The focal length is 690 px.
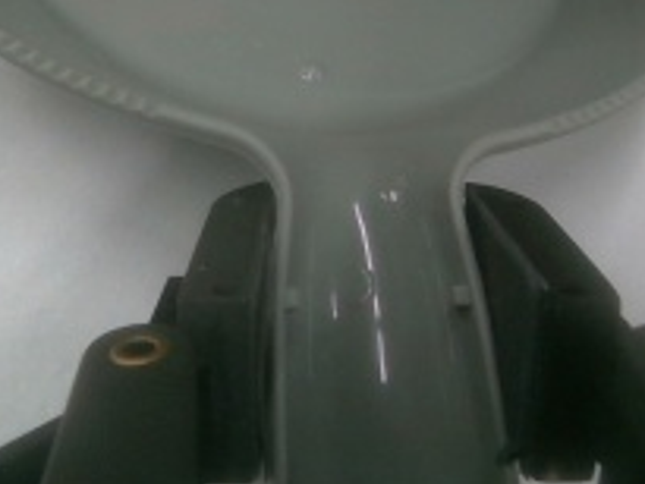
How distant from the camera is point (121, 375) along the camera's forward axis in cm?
6.6

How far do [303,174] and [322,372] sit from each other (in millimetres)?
35

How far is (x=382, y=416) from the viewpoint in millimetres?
82

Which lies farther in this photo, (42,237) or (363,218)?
(42,237)

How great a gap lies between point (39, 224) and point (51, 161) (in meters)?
0.012

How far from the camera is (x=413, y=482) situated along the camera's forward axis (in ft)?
0.259

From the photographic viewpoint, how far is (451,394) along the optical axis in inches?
3.26

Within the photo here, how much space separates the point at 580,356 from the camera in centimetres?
7.5

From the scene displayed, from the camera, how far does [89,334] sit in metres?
0.115

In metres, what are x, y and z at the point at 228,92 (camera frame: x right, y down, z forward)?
(-0.018, -0.028, 0.126)

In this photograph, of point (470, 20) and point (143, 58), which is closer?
point (143, 58)

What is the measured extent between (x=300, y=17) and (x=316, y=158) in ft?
0.145

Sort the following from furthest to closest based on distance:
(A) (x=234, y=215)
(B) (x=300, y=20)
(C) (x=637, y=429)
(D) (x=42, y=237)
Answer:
(B) (x=300, y=20)
(D) (x=42, y=237)
(A) (x=234, y=215)
(C) (x=637, y=429)

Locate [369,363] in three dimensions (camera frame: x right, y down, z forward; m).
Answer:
(0.006, 0.015, 0.085)

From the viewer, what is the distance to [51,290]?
116 millimetres

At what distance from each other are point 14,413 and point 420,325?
67mm

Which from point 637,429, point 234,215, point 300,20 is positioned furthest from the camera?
point 300,20

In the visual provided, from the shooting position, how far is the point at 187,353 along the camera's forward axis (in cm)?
6.9

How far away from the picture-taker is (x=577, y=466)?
0.259 ft

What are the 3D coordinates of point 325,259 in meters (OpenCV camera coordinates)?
(0.000, 0.002, 0.093)

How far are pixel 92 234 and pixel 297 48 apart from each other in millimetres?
54
